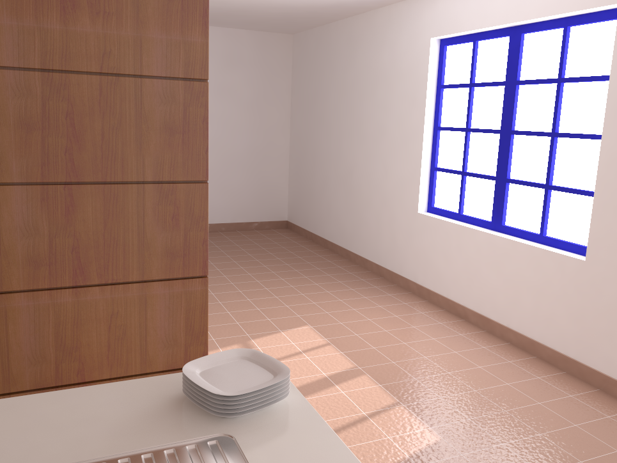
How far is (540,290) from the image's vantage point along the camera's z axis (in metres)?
3.64

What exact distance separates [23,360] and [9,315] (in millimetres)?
188

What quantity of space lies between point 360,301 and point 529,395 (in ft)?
5.76

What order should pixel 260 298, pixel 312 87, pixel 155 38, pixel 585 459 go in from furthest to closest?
pixel 312 87
pixel 260 298
pixel 585 459
pixel 155 38

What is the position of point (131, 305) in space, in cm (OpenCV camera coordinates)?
(-71, 30, 229)

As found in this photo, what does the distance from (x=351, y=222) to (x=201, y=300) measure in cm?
369

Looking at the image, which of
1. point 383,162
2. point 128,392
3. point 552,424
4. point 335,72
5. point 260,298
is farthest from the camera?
point 335,72

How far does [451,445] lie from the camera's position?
2641 millimetres

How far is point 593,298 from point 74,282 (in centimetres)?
278

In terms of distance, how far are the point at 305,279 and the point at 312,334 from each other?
137cm

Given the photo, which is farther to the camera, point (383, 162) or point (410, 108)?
point (383, 162)

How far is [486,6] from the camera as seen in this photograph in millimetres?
3969

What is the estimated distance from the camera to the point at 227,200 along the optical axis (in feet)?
23.8

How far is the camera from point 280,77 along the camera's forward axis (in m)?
7.23

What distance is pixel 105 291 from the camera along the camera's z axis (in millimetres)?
2237

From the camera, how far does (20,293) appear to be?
6.94 ft

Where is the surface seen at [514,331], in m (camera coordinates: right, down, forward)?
(1.40, 0.68, 3.86)

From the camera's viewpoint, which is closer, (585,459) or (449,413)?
(585,459)

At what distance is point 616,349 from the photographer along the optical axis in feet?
10.3

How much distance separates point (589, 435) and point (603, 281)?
35.2 inches

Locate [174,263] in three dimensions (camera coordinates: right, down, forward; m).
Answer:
(-0.55, 0.13, 2.33)

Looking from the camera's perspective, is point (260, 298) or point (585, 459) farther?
point (260, 298)

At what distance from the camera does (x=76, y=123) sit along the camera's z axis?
2.08 meters
